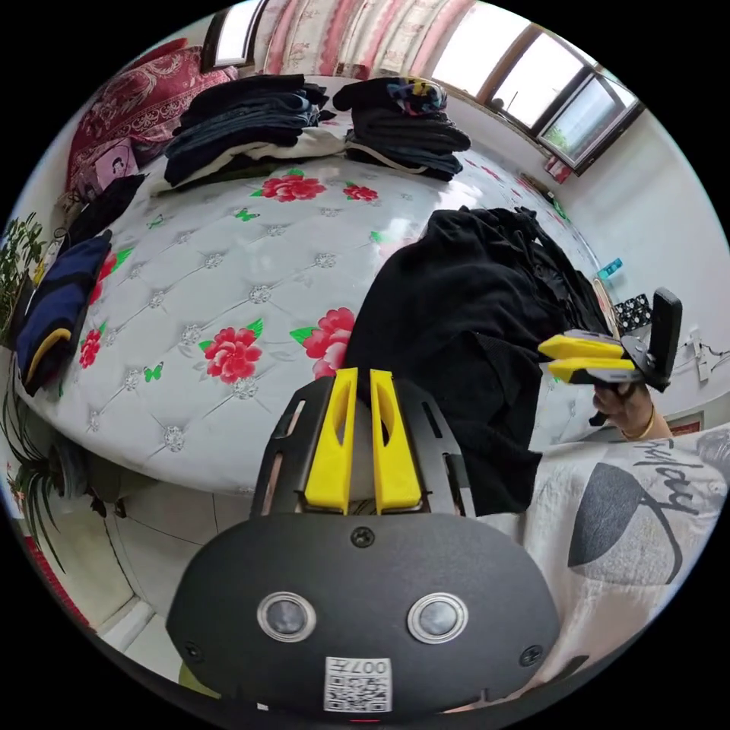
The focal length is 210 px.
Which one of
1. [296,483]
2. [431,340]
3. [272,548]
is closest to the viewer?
[272,548]

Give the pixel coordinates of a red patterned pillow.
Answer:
(137, 99)

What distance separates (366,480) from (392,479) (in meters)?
0.189

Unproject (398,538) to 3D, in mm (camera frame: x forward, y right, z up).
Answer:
(46, 8, -44)

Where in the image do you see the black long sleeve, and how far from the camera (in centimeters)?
(456, 328), 31.5 centimeters

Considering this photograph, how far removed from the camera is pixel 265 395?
0.770ft

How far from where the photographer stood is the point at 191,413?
0.673 feet

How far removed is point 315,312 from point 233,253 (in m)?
0.185

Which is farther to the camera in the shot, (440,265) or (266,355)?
(440,265)

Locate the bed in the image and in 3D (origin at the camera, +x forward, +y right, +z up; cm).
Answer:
(229,281), at (26.4, -20.7, 13.5)

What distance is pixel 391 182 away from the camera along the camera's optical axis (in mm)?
432

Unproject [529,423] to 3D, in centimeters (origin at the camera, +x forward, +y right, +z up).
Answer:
(30.4, 28.3, -8.9)

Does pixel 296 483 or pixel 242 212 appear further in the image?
pixel 242 212

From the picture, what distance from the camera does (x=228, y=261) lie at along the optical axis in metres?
0.273

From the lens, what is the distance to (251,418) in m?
0.223

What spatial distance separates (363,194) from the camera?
0.389 meters

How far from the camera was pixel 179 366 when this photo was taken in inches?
8.55

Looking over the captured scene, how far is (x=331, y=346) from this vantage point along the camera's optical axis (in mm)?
274

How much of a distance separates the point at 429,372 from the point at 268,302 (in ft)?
0.796

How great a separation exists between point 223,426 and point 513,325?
47.6 centimetres
